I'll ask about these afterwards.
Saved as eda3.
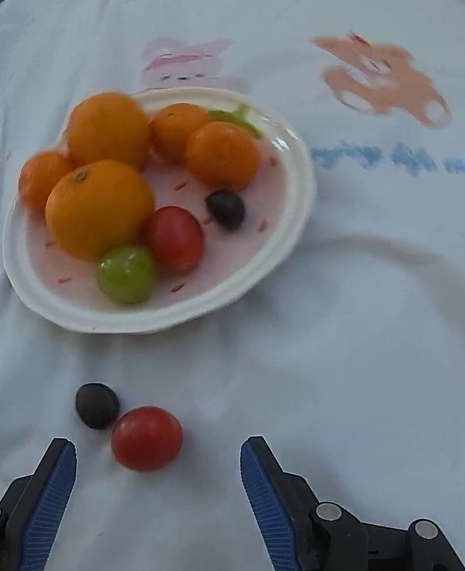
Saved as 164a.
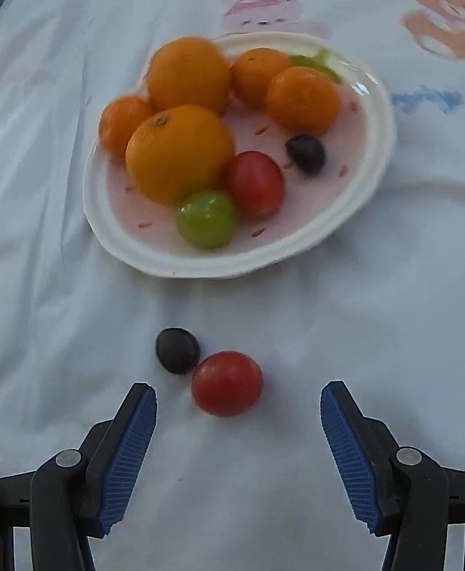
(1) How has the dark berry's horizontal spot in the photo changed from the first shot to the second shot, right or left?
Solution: right
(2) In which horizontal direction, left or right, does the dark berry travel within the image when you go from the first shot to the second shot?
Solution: right
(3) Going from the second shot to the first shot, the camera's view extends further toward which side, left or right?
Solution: right
